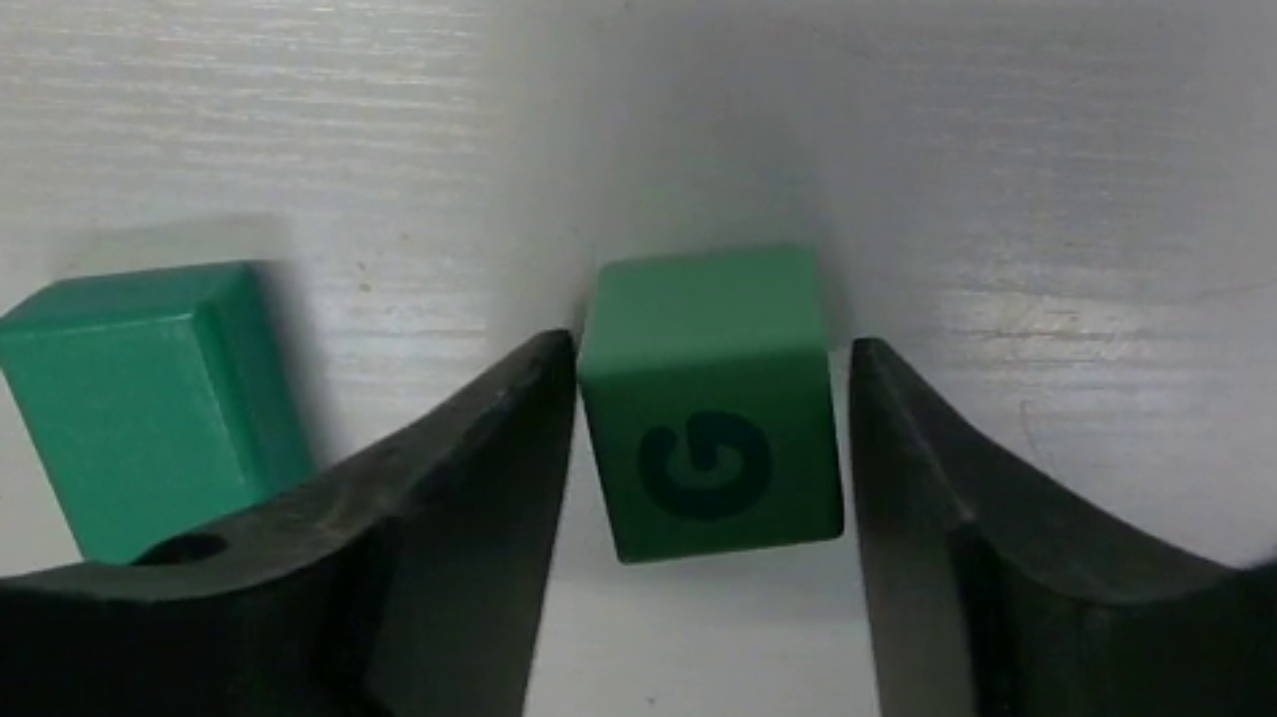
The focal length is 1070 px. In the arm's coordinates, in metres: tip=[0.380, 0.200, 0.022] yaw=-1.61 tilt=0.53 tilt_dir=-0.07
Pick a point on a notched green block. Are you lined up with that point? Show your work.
Notched green block: at (144, 380)
Where the gripper would land: (707, 361)
Gap right in the image ≈ -0.073 m
Gap up in the image ≈ 0.002 m
Image right, in the arm's axes = (cos(yaw), sin(yaw)) = (cos(-1.61), sin(-1.61)) = (-0.039, -0.999)
Image up, in the arm's axes = (-sin(yaw), cos(yaw)) = (0.999, -0.039)
Move = gap right * image right + gap up * image up = -0.073 * (-0.039, -0.999) + 0.002 * (0.999, -0.039) = (0.005, 0.073) m
New position = tip + move = (0.380, 0.200) + (0.005, 0.073) = (0.385, 0.273) m
Distance to move = sqrt(0.005^2 + 0.073^2) = 0.073 m
Lined up (within 0.02 m)? 0.073 >= 0.02, so no
